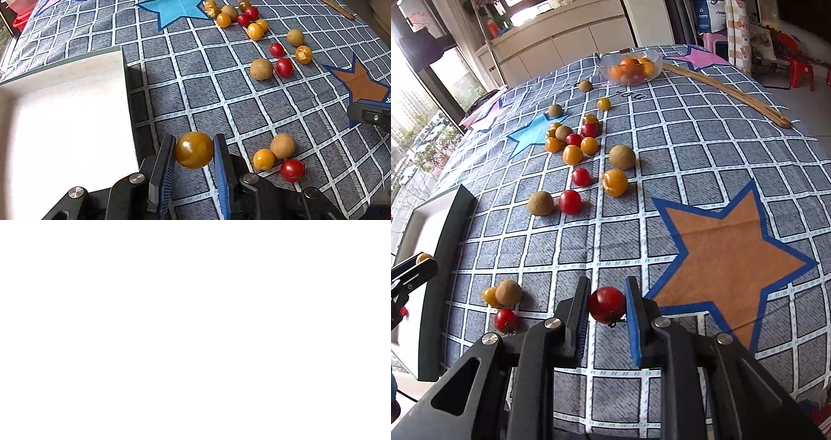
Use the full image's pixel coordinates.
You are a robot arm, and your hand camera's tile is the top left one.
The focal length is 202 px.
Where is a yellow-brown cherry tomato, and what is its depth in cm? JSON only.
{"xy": [194, 149], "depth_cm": 10.6}
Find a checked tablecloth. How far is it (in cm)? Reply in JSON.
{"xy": [225, 100], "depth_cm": 21.8}
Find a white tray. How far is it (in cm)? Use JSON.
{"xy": [62, 126], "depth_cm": 18.9}
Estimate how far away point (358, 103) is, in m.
0.15
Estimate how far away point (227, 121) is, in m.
0.20
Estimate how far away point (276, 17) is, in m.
0.32
